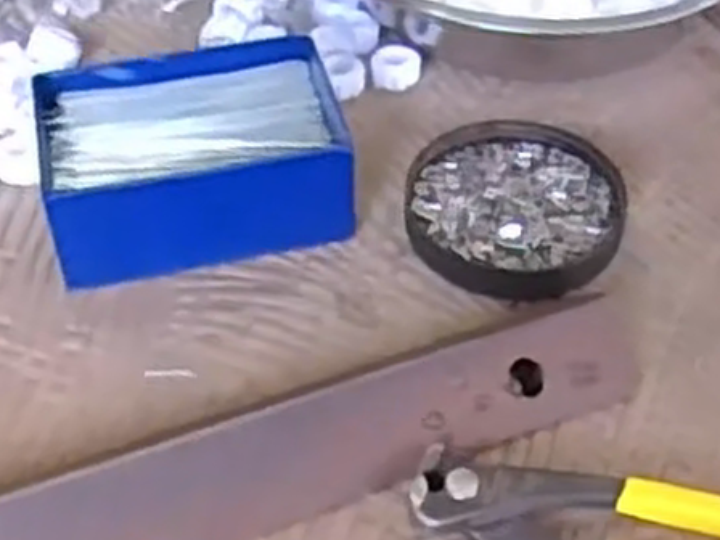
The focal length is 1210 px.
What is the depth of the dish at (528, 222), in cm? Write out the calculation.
Endpoints: (402, 210), (627, 210)
Physical size ≈ 9.0 cm
Size in the image = 627 - 402 = 225 px
Distance = focal length · physical size / size in the image = 1210 · 9.0 / 225 = 48.4 cm
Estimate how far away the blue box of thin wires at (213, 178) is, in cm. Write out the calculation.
Endpoints: (39, 189), (351, 136)
Physical size ≈ 12.4 cm
Size in the image = √((351 - 39)² + (189 - 136)²) = 316 px
Distance = focal length · physical size / size in the image = 1210 · 12.4 / 316 = 47.5 cm
